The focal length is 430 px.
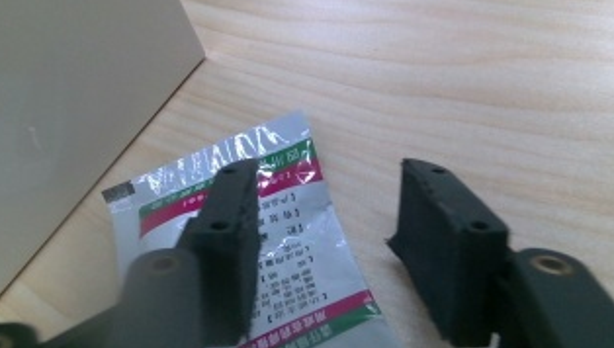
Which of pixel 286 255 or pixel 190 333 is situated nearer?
pixel 190 333

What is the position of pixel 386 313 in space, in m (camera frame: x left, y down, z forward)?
(-0.020, 0.035, 0.108)

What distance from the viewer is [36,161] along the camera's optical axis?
12.5 centimetres

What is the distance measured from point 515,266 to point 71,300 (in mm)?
122

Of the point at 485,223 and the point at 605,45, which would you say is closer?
the point at 485,223

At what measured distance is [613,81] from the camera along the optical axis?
130mm

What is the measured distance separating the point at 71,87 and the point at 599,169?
0.154 meters

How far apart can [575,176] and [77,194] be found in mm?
153

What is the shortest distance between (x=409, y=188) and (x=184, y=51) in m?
0.112

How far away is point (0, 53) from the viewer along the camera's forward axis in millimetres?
107

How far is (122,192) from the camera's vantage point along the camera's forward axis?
0.456 feet

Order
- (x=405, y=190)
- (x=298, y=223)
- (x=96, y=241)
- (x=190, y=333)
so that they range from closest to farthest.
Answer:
1. (x=190, y=333)
2. (x=405, y=190)
3. (x=298, y=223)
4. (x=96, y=241)

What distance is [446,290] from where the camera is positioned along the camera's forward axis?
75mm

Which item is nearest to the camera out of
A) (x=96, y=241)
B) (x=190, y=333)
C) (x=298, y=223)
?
(x=190, y=333)

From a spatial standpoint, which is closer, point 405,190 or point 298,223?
point 405,190

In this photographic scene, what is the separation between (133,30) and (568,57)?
14.2 cm

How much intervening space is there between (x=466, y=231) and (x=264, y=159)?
0.207 ft

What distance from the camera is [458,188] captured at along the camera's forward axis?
3.23 inches

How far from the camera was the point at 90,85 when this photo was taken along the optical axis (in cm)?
13.2

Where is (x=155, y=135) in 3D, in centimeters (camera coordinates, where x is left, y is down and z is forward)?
(5.6, -1.4, 15.6)

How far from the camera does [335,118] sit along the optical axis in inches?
5.67

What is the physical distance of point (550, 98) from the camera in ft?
0.431

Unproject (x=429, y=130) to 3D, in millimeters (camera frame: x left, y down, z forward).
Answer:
(-38, -14, 134)
